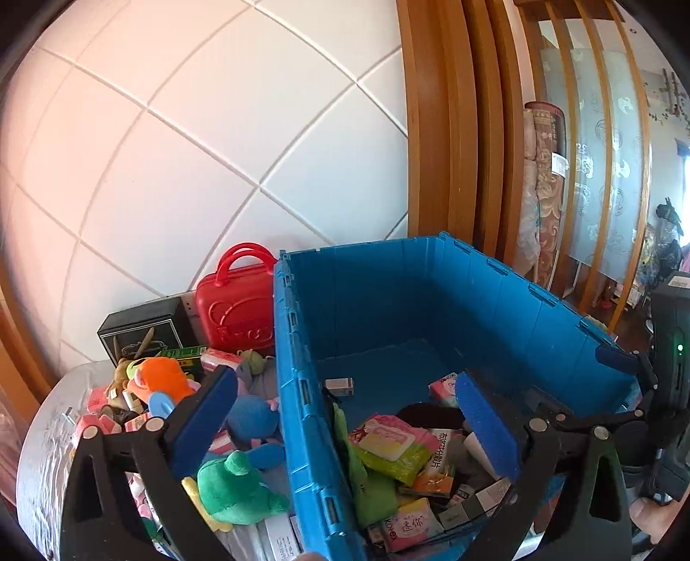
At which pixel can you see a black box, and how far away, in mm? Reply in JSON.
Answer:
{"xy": [142, 327], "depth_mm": 537}

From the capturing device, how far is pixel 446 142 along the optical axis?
2.109 feet

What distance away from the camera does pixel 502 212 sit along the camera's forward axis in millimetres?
815

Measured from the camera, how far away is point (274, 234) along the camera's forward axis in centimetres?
70.8

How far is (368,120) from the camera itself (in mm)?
650

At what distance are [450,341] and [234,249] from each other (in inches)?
22.33

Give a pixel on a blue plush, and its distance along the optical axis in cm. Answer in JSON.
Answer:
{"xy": [255, 418], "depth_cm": 42.4}

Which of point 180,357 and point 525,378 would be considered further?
point 180,357

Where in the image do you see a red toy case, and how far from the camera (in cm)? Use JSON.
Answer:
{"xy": [235, 302], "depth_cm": 57.6}

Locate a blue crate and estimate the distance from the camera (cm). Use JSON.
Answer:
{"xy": [298, 388], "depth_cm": 21.7}

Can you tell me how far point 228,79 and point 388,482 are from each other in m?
0.920

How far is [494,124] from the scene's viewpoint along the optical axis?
24.31 inches

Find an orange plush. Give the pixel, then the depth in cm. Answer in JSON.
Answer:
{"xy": [159, 378], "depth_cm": 35.7}

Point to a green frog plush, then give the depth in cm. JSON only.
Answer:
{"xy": [233, 487], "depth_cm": 27.0}

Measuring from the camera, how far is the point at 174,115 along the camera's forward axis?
459 mm

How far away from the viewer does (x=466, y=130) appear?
1.972 feet

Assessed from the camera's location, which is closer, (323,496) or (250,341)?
(323,496)

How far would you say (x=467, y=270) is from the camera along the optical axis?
51.8 cm

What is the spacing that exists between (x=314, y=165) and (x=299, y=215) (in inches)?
5.75

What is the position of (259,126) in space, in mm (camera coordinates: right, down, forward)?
(-220, -429, 562)

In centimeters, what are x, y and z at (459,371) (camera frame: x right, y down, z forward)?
(26.9, 18.6, 56.3)

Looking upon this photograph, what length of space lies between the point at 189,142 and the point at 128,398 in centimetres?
62.6
